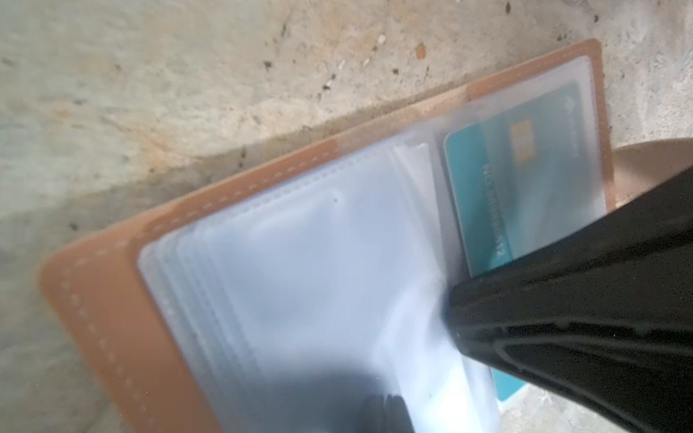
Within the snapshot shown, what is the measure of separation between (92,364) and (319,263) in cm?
4.8

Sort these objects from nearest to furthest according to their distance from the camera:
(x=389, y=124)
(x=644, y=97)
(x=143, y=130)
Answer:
(x=143, y=130) → (x=389, y=124) → (x=644, y=97)

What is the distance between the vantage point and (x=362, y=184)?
0.300 ft

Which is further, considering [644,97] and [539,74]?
[644,97]

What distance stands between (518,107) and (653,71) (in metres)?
0.086

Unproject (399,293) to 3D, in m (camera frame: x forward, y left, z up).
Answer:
(0.101, -0.015, -0.021)

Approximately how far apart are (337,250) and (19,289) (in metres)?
0.060

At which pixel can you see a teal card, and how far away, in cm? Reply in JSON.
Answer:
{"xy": [511, 194], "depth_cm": 11.4}

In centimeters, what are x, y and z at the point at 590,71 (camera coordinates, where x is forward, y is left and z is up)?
(12.3, -9.1, 5.0)

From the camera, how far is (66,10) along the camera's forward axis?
6.7 centimetres

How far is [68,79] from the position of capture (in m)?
0.068

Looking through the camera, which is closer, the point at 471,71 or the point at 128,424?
the point at 128,424

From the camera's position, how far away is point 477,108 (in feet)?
0.342

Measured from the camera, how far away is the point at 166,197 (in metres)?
0.077

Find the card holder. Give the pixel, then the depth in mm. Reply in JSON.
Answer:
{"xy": [108, 321], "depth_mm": 76}

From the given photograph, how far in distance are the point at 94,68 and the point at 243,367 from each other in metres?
0.065

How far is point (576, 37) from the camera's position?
0.119m

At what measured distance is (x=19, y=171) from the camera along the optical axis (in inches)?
2.66

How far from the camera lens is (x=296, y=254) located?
0.286ft
